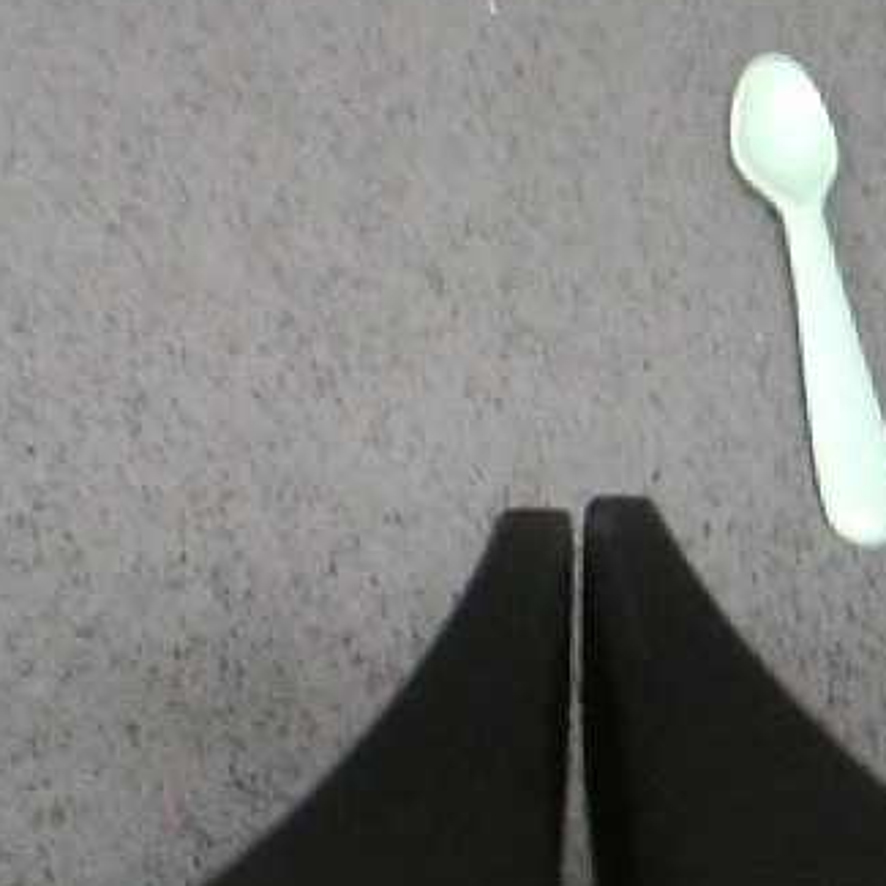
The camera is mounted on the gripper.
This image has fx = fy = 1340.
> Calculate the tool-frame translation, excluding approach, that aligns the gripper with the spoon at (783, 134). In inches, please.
It's 2.8 in right and 1.9 in down.
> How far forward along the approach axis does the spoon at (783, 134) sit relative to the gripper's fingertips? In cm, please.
Approx. 29.6 cm.
